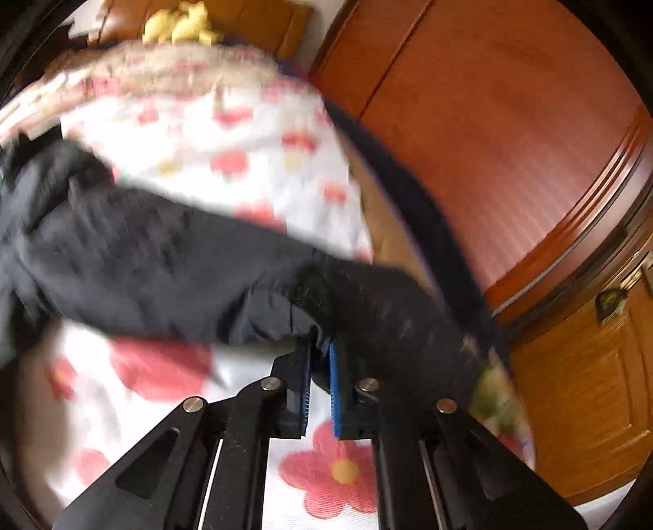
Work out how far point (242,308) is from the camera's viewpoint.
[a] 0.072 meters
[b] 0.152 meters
b

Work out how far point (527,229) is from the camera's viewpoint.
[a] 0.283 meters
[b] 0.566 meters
a

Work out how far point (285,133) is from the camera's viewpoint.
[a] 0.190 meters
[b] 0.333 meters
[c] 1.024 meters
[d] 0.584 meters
b

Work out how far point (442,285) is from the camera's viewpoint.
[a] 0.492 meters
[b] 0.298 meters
b

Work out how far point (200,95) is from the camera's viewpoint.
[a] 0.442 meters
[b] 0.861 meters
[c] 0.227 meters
a

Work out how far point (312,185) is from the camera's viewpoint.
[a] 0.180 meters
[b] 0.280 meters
b

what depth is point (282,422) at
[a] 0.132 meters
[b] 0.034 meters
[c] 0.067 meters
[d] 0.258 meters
c

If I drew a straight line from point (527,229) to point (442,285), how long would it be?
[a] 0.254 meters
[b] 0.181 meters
b

